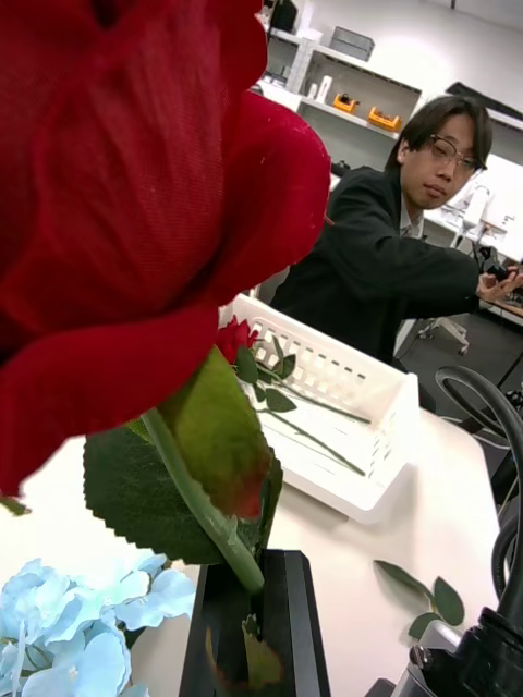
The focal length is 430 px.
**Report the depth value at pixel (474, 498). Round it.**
68 centimeters.

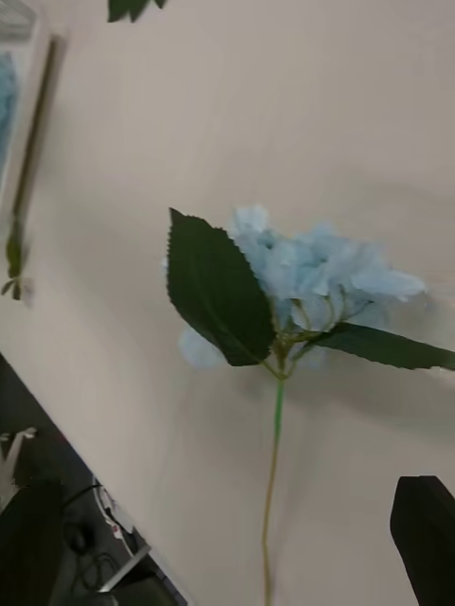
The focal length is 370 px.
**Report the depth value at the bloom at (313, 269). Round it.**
20 centimeters.

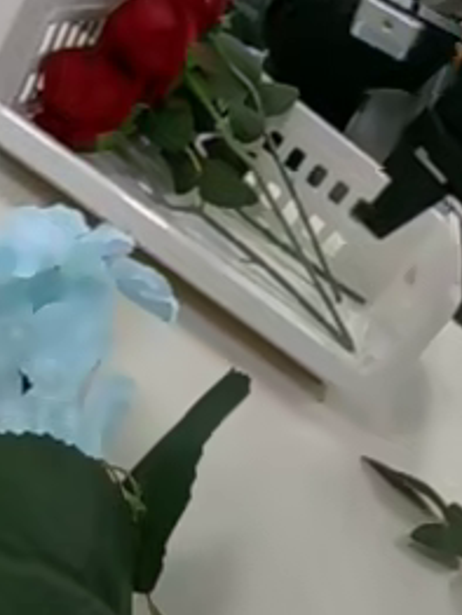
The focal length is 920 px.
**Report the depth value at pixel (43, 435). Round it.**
28 centimeters.

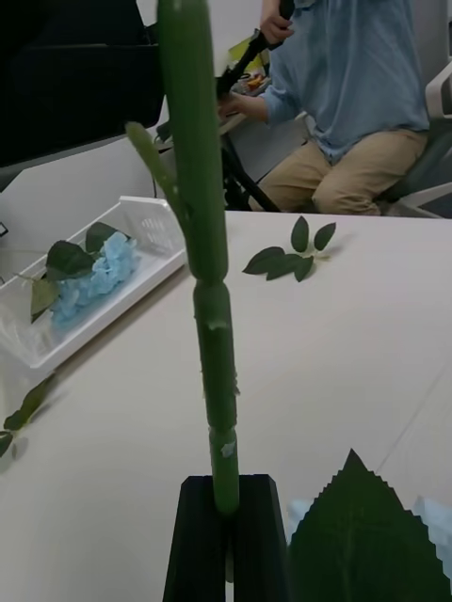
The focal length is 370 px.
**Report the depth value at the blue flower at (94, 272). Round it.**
69 centimeters.

